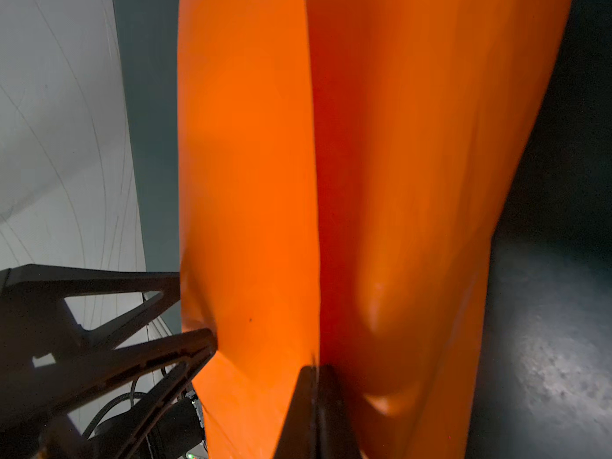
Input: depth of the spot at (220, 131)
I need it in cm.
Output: 11.6 centimetres
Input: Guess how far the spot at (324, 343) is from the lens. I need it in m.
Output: 0.094 metres
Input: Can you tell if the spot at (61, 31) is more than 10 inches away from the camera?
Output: yes
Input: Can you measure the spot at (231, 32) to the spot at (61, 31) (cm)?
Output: 58.3 centimetres
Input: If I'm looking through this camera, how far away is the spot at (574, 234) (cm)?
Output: 10.5 centimetres
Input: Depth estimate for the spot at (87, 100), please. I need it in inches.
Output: 20.3 inches
